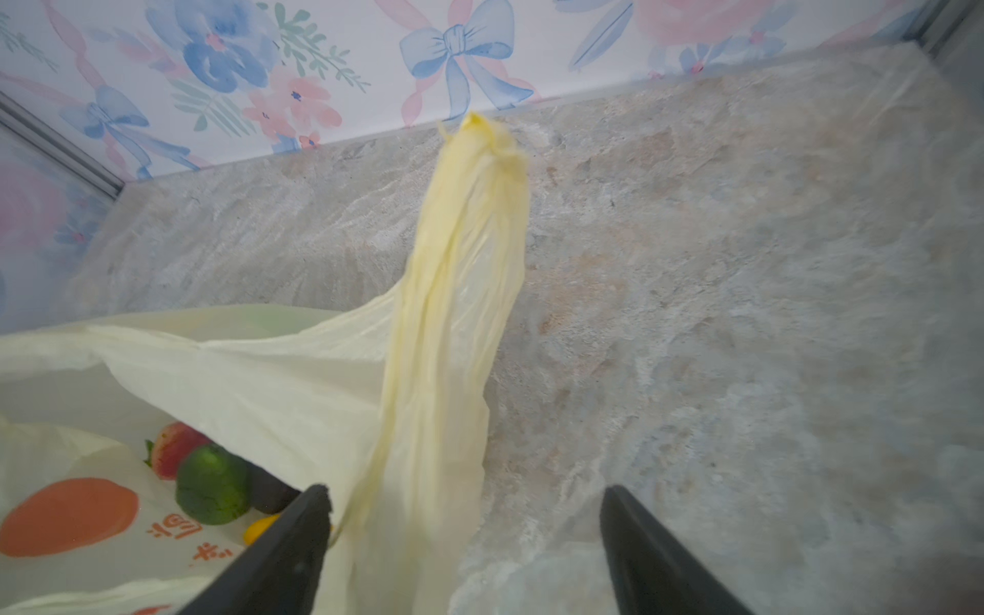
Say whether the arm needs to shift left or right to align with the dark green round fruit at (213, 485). Should be left.
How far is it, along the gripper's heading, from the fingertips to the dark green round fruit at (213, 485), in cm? The dark green round fruit at (213, 485) is 11.6cm ahead.
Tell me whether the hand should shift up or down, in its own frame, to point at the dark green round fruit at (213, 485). For pointing at the dark green round fruit at (213, 485), the required vertical shift in the gripper frame is down.
